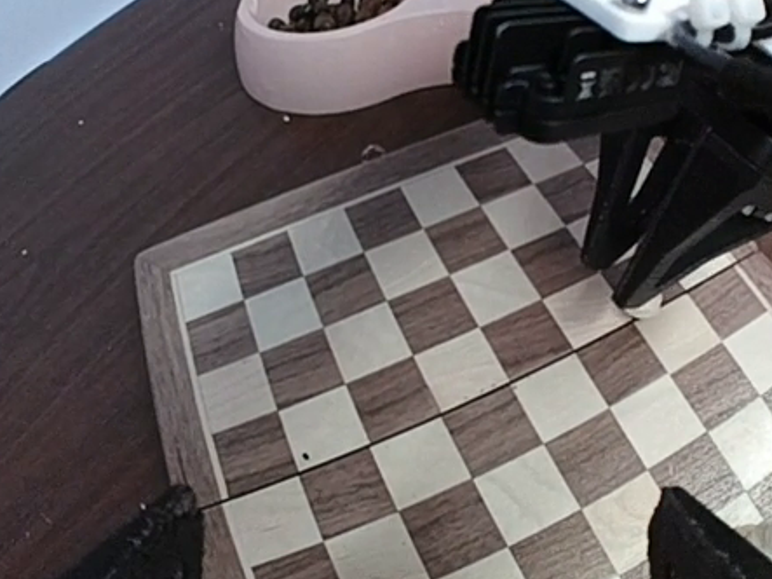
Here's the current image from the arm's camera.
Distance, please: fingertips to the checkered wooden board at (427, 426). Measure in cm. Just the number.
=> 13.2
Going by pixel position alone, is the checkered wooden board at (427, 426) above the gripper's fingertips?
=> yes
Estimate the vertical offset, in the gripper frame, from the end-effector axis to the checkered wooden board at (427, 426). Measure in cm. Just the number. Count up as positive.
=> -7.8
